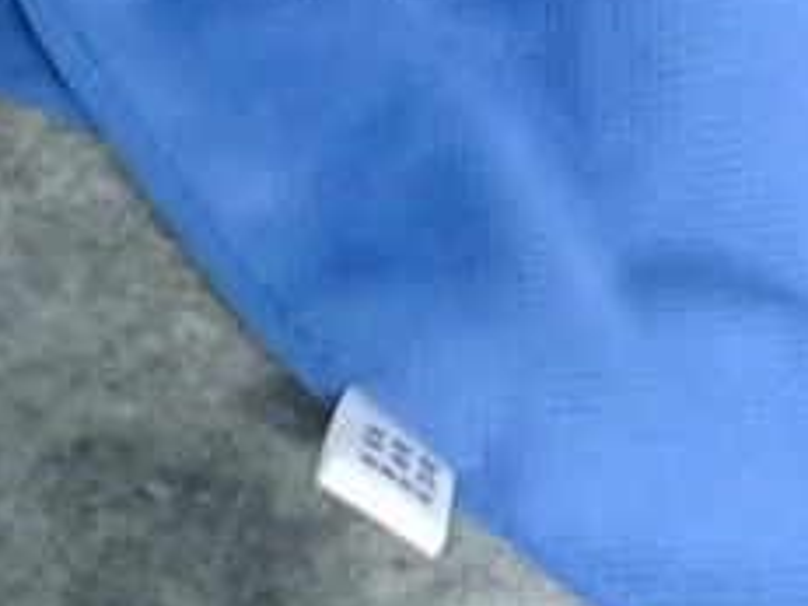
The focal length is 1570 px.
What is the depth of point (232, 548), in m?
0.170
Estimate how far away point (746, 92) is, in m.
0.185
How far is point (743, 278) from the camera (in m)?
0.180
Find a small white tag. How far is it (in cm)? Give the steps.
Position in the image: (393, 467)
Endpoints: (327, 432), (451, 510)
Size in pixels = sqrt((451 - 327)^2 + (510 - 432)^2) = 146 px
True size: about 1.6 cm
Depth = focal length * true size / size in pixels = 1570 * 1.6 / 146 = 17.2 cm
